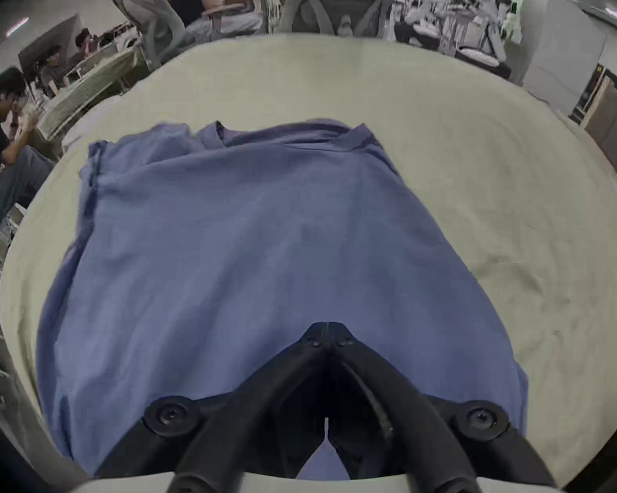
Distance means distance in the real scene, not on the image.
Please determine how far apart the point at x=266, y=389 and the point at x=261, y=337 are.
6.8 cm
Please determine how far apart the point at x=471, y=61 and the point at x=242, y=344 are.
314.2 cm
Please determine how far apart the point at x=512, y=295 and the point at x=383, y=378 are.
16.5 cm
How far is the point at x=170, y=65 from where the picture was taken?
50.1 cm
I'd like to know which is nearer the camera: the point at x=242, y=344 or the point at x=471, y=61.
the point at x=242, y=344
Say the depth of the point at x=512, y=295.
13.6 cm
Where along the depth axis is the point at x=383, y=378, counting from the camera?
6.6 cm
